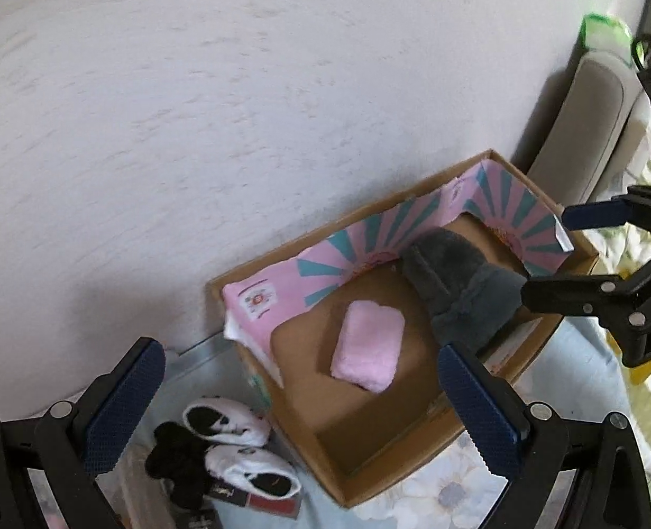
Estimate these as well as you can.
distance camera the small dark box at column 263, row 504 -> Depth: 7.9 inches.
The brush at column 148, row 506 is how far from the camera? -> I'd estimate 7.2 inches.
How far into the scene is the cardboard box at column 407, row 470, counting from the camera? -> It's about 6.3 inches away.
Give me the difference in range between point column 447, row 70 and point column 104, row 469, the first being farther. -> Point column 447, row 70 is farther by 6.2 inches.
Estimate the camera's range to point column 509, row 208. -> About 12.1 inches.
